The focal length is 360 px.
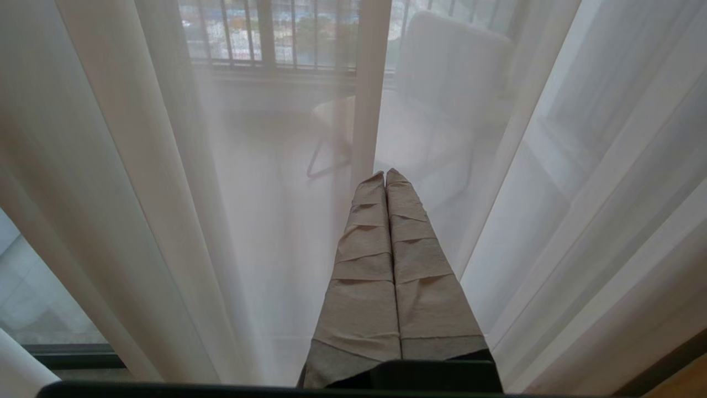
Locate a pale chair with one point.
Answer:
(442, 110)

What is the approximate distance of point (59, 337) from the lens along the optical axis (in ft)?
3.712
